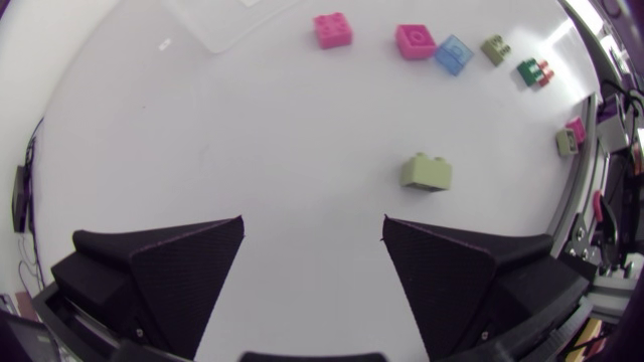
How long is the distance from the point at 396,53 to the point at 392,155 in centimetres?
10.6

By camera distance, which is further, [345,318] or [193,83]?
[193,83]

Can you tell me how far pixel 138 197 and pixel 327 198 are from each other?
205mm

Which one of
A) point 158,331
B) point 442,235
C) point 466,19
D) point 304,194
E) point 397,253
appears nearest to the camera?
point 158,331

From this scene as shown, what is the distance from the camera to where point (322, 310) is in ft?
0.53

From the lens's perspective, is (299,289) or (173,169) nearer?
(299,289)

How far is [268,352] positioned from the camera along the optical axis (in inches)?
6.19

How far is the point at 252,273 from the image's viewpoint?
17.4 cm

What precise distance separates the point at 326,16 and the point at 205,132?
0.532 feet

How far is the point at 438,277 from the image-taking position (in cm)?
5.9

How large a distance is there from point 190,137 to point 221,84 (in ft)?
0.20

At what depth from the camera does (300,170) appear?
0.610 feet

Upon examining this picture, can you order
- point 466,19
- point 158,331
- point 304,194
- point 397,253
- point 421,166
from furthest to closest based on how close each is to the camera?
point 466,19 → point 304,194 → point 421,166 → point 397,253 → point 158,331

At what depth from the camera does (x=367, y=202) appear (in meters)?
0.18

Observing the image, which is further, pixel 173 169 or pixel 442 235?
pixel 173 169

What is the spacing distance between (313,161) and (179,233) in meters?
0.14

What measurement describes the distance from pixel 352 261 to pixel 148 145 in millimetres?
240

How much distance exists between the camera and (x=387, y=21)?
0.680 ft

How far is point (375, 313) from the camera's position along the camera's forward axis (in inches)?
6.22

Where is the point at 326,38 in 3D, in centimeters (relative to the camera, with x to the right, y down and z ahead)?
(1.3, -11.7, 19.0)

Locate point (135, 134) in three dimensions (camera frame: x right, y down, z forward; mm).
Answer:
(-212, -36, 211)

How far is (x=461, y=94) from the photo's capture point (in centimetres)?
18.6

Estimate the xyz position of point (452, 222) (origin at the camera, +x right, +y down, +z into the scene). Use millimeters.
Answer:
(121, 51, 166)
